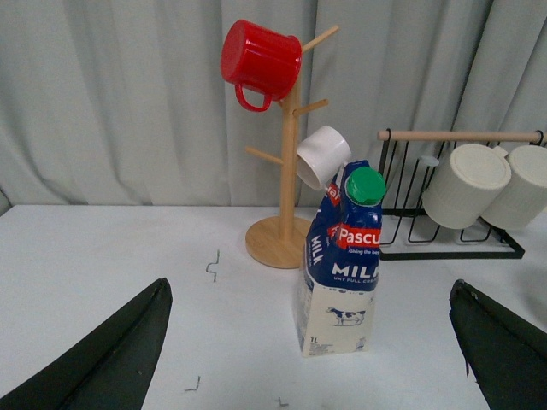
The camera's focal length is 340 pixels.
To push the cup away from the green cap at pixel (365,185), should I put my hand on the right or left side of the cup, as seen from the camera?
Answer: right
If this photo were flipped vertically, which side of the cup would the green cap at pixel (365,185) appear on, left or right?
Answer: right
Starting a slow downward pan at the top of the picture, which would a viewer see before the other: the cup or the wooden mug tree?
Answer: the cup
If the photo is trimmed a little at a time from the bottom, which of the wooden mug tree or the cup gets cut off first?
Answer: the wooden mug tree
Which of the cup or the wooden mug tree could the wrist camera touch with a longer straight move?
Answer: the wooden mug tree
